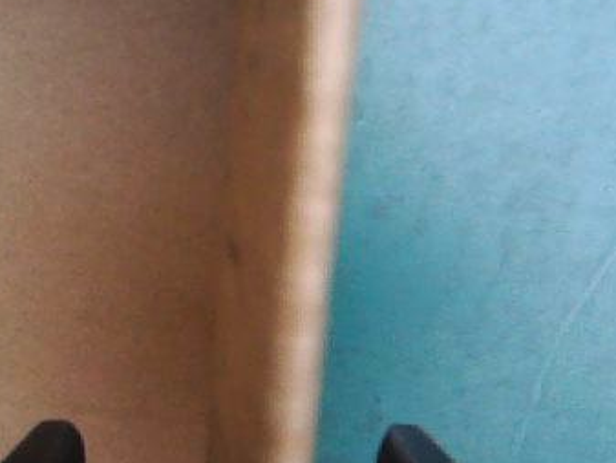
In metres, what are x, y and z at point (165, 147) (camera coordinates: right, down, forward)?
(-0.025, -0.015, 0.158)

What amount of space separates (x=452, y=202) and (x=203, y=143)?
4.5 centimetres

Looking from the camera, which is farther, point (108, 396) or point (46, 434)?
point (108, 396)

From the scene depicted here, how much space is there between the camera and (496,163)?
16.3cm

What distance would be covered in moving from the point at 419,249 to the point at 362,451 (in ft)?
0.131

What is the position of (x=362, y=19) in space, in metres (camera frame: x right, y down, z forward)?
(0.009, -0.036, 0.156)

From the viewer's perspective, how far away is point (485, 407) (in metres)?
0.171

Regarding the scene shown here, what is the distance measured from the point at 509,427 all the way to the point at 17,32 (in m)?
0.114

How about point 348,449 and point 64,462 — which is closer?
point 64,462

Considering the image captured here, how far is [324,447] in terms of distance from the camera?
172 mm

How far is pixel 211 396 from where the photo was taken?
162 mm

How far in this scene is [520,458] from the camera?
17.3cm

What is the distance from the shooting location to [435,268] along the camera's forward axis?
166 mm

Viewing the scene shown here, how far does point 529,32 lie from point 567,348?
0.057 metres

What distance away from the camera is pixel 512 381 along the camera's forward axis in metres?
0.171

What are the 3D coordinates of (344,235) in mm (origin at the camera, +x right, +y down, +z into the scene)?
(7, 1, 165)

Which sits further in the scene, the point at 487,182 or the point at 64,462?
the point at 487,182

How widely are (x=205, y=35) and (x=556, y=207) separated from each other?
6.8 cm

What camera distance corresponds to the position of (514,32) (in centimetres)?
15.9

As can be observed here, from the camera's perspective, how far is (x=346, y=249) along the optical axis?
165 mm
